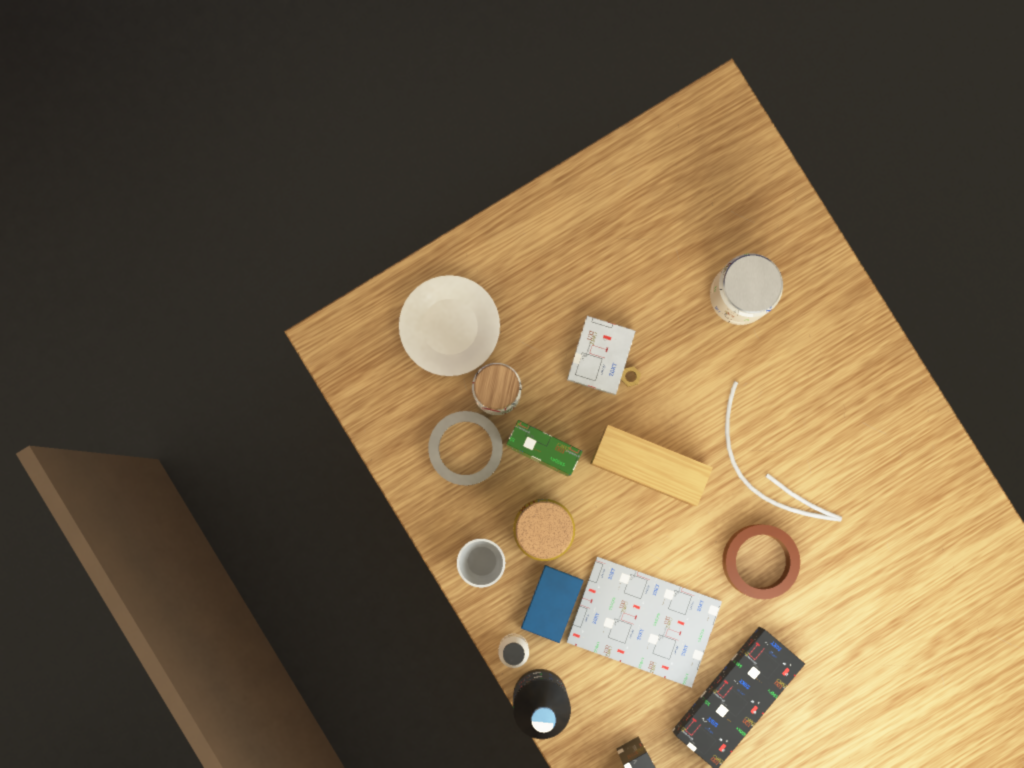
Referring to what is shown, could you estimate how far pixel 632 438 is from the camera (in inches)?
106.37

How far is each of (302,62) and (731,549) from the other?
1.293m

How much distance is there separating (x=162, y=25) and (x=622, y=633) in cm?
145.3

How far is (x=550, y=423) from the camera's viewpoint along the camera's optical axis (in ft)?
9.132

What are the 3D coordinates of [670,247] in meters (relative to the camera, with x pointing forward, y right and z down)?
(2.798, 0.226, -0.195)

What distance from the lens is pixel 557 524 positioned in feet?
8.734

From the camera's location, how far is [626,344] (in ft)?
9.067

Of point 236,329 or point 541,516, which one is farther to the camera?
point 236,329

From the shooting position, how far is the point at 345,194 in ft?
11.378

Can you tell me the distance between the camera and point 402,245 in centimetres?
346.3

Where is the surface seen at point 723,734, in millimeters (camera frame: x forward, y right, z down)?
(2691, 290, 481)

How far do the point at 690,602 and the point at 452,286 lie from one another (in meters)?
0.559

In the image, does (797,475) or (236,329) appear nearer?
(797,475)

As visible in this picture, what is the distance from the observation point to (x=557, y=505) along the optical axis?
2.664 metres

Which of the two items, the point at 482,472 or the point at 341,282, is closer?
the point at 482,472

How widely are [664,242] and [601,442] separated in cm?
31.3

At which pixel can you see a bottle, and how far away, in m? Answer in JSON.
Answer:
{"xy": [513, 650], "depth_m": 2.663}

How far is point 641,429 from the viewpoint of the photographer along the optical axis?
109.57 inches
